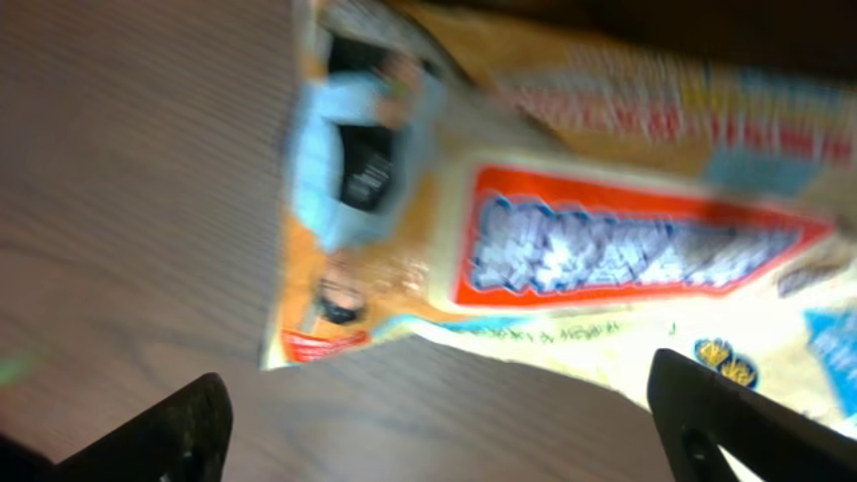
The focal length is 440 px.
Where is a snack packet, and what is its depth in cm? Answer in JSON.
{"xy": [555, 241], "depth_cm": 12.8}
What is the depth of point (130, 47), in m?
0.162
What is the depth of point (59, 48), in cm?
16.9
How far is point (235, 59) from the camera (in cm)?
15.5
